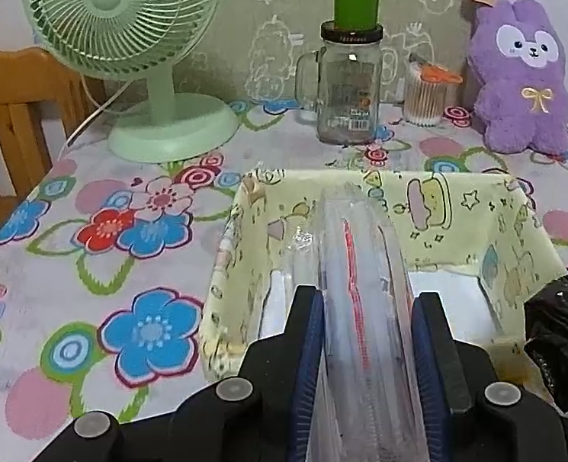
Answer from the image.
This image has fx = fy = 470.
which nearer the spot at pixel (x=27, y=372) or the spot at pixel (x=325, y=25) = the spot at pixel (x=27, y=372)
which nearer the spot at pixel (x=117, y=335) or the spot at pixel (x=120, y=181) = the spot at pixel (x=117, y=335)
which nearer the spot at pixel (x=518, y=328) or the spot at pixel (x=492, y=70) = the spot at pixel (x=518, y=328)
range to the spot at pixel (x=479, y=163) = 51cm
